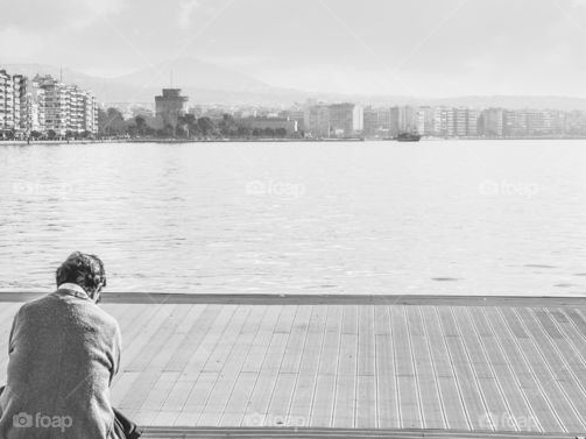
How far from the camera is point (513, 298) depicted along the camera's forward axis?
14.2 m

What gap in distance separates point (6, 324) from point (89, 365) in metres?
7.52

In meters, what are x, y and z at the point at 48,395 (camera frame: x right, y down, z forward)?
(-1.07, 0.77, 5.13)

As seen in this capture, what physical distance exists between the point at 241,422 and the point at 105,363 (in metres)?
2.99

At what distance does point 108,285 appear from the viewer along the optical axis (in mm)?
23706

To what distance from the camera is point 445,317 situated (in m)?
12.8

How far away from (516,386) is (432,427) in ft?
5.35

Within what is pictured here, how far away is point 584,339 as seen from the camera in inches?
448

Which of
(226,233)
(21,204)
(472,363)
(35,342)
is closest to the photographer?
(35,342)

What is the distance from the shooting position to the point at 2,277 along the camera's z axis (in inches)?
971

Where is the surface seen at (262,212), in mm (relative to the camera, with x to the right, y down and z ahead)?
(-1230, -281, 47579)

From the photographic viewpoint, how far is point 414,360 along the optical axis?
10346mm

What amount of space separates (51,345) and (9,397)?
31cm

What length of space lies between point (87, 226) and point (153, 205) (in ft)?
41.9

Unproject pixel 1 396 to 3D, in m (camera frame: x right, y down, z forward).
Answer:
(-1.32, 0.80, 5.28)

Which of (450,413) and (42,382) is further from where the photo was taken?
(450,413)

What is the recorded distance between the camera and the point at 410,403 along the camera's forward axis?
8651mm

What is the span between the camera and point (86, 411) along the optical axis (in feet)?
16.8

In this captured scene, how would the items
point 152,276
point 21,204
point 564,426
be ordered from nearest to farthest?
1. point 564,426
2. point 152,276
3. point 21,204

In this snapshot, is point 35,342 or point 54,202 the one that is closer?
point 35,342

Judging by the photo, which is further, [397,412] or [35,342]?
[397,412]

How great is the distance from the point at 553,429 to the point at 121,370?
373 cm

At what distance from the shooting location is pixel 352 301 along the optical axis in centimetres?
1393
